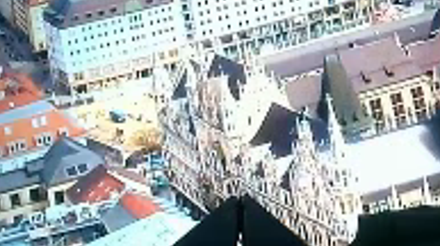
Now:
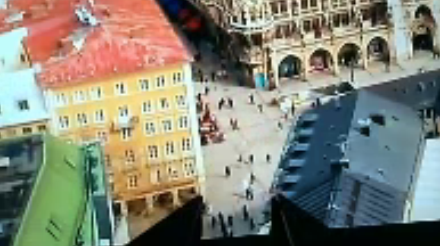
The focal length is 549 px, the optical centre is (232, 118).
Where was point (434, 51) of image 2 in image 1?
out of view
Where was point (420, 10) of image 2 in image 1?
out of view
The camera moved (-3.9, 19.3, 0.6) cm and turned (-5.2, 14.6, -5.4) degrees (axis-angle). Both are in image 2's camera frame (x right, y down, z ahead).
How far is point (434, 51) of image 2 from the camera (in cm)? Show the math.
Same point in image 1: out of view, so can't triangulate
Depth: about 50.9 cm
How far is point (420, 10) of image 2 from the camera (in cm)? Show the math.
Same point in image 1: out of view, so can't triangulate
Depth: about 51.0 cm
